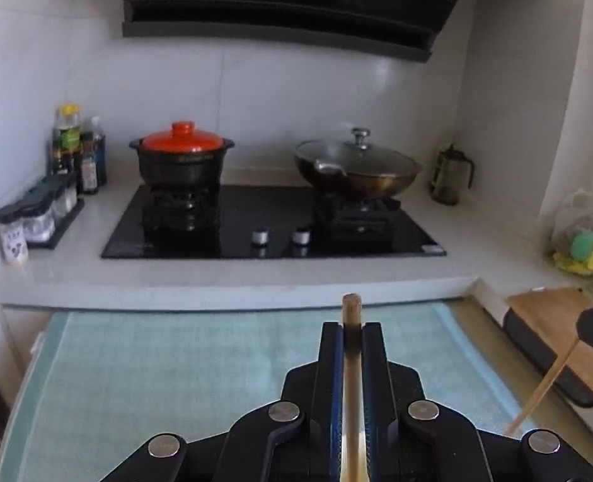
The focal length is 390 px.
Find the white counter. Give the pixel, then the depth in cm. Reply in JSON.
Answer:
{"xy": [237, 271], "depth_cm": 71.3}

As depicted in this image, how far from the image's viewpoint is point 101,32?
0.896 metres

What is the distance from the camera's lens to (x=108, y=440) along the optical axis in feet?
1.364

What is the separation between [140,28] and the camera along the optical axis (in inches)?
33.45

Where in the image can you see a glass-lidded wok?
(356, 170)

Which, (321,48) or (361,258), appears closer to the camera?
(361,258)

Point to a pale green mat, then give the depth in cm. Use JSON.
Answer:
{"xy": [161, 384], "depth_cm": 51.8}

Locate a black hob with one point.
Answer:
[274, 222]

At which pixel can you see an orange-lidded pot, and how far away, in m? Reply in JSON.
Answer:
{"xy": [181, 162], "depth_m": 0.789}

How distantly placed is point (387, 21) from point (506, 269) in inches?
28.02

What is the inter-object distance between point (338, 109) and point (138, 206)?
0.639 m

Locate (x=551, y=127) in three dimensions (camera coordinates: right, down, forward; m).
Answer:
(0.614, -0.280, 0.772)

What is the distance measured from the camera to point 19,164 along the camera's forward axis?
720 mm

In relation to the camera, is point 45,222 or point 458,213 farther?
point 458,213

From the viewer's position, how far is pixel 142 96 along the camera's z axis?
1.006m

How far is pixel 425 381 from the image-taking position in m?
0.563

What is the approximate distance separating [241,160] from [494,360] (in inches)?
34.56

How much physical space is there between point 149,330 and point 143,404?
0.161m

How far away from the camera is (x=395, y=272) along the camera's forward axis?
75.8 centimetres

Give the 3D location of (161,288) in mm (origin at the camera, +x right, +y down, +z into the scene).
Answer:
(-235, 81, 644)

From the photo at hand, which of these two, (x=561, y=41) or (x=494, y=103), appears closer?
(x=561, y=41)

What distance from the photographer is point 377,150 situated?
3.034 feet
